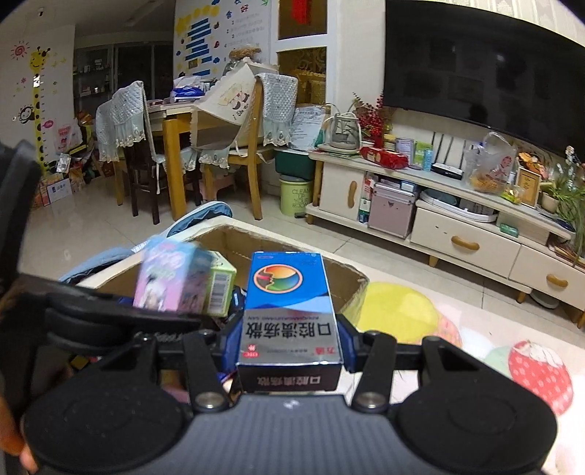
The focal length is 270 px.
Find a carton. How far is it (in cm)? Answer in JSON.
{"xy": [289, 344], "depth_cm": 11.0}
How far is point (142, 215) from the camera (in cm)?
163.7
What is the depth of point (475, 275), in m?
1.09
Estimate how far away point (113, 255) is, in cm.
40.3
